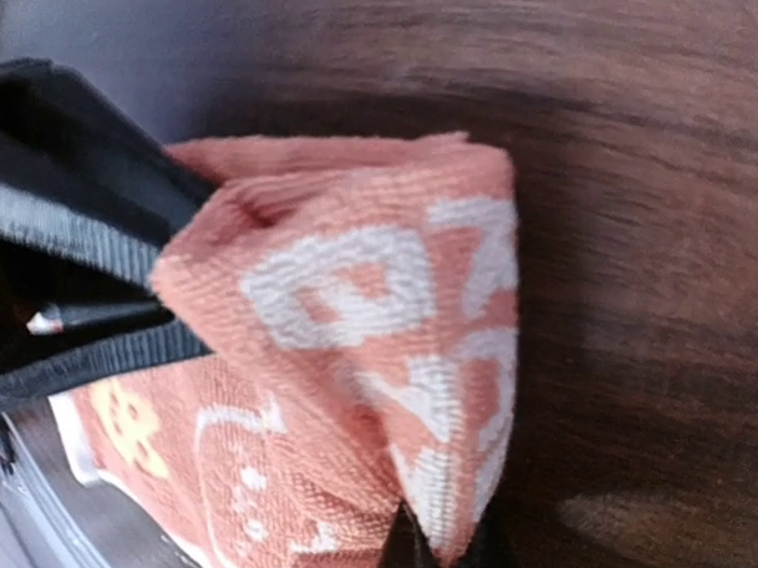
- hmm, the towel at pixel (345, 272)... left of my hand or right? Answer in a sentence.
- In the photo, the towel at pixel (345, 272) is found to the left of the gripper.
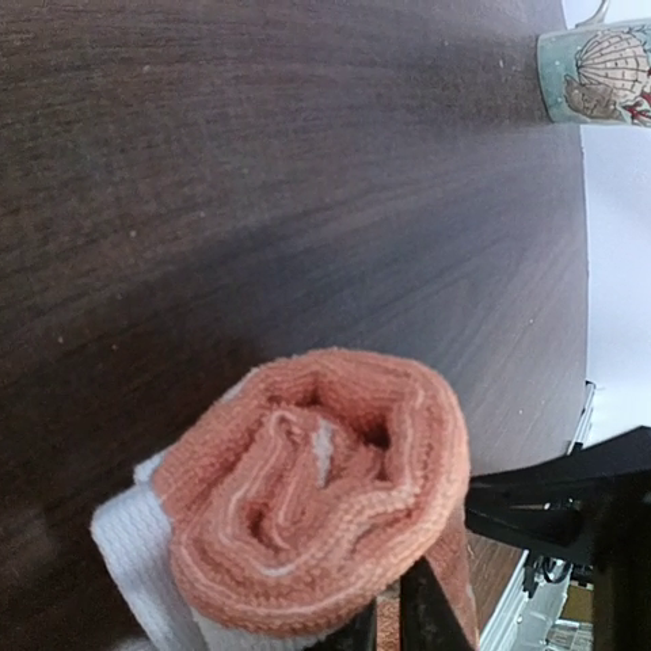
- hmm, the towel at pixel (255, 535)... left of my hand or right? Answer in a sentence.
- In the photo, the towel at pixel (255, 535) is found to the left of the gripper.
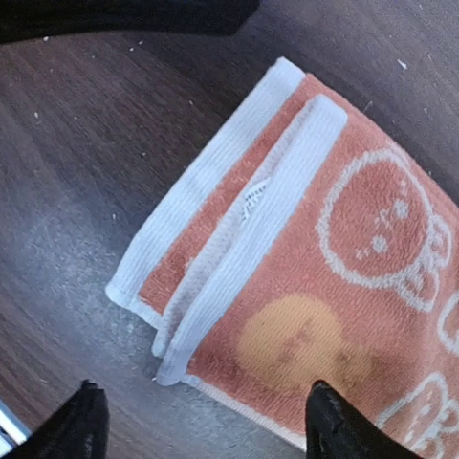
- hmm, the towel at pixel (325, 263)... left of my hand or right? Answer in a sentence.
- In the photo, the towel at pixel (325, 263) is found to the right of the gripper.
